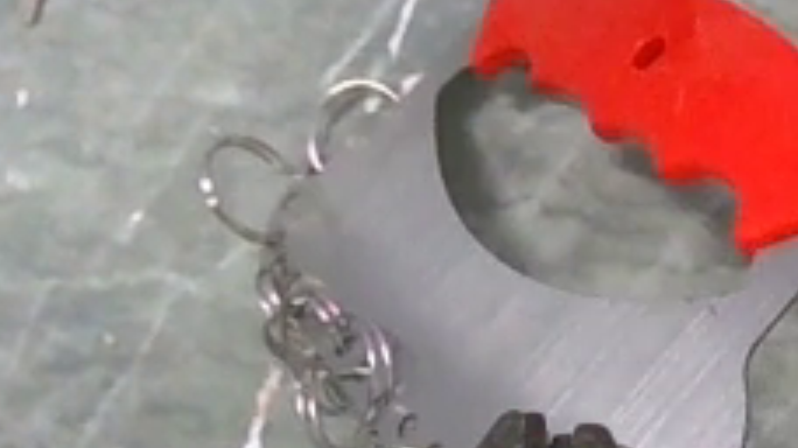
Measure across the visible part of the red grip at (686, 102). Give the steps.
Physical size: about 3.0 cm
Endpoints: (651, 155), (747, 12)
Apparent size = sqrt((747 - 651)^2 + (155 - 12)^2) = 172 px
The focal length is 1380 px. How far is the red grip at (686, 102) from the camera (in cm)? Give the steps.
Distance = focal length * physical size / apparent size = 1380 * 3.0 / 172 = 24.1 cm
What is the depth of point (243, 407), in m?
0.282
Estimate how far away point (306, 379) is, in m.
0.278
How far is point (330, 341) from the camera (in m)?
0.276
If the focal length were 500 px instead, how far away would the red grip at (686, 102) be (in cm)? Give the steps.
Distance = focal length * physical size / apparent size = 500 * 3.0 / 172 = 8.7 cm
